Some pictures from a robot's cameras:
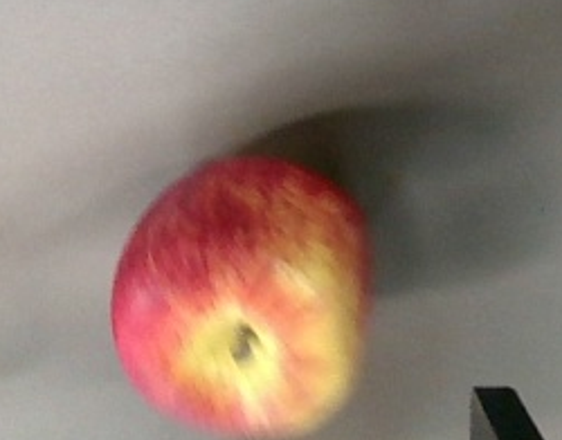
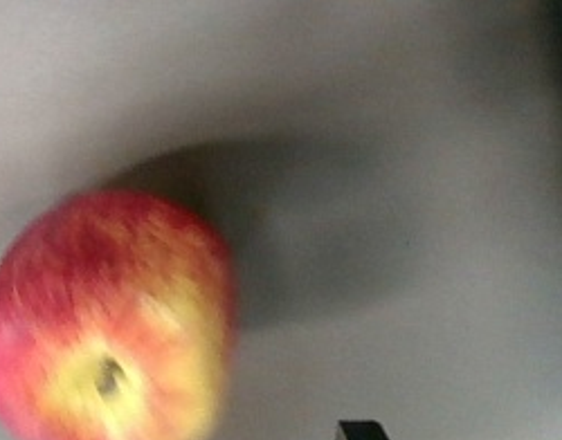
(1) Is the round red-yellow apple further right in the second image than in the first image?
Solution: No.
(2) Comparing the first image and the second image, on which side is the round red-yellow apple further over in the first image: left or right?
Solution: Right.
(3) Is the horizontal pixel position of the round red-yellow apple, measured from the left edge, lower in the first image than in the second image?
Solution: No.
